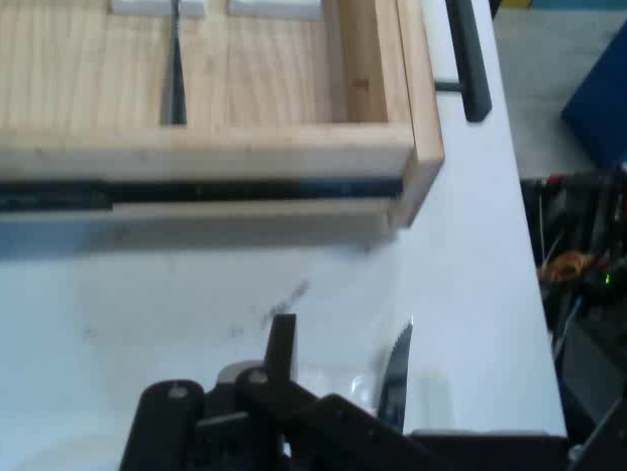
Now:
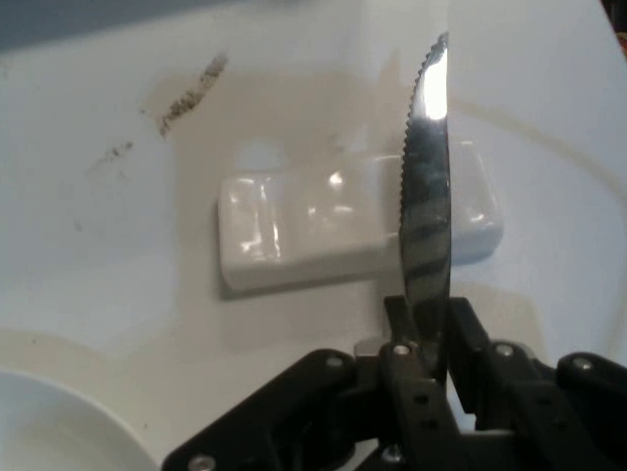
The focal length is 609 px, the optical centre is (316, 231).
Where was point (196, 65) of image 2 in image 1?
[289, 285]
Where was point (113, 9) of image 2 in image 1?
[245, 236]
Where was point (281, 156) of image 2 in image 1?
[331, 358]
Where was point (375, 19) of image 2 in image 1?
[402, 279]
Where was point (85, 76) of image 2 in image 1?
[221, 278]
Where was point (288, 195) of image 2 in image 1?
[333, 392]
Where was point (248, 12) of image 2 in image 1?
[327, 256]
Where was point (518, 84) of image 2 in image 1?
[480, 343]
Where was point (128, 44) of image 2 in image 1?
[251, 262]
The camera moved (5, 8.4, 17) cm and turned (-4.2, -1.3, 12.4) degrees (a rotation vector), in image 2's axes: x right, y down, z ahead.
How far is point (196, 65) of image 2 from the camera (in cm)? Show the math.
In image 1: (289, 285)
Lens distortion: small
With the camera's turn undone = (289, 285) rotated by (4.2, 1.3, -12.4) degrees = (310, 244)
Disparity in y = 244 − 65 = 179 px
Pixels from centre = 244 − 231 = 13 px
Depth = (focal length × move down − pixels from centre × move ahead) ÷ disparity = (609 × 8.4 − 13 × 17) ÷ 179 = (5115.6 − 221) ÷ 179 = 4894.6 ÷ 179 = 27.3 cm
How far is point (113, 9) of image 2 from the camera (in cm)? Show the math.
In image 1: (245, 236)
Lens distortion: small
With the camera's turn undone = (245, 236) rotated by (4.2, 1.3, -12.4) degrees = (257, 205)
Disparity in y = 205 − 9 = 196 px
Pixels from centre = 205 − 231 = -26 px
Depth = (focal length × move down − pixels from centre × move ahead) ÷ disparity = (609 × 8.4 − (-26) × 17) ÷ 196 = (5115.6 − (-442)) ÷ 196 = 5557.6 ÷ 196 = 28.4 cm
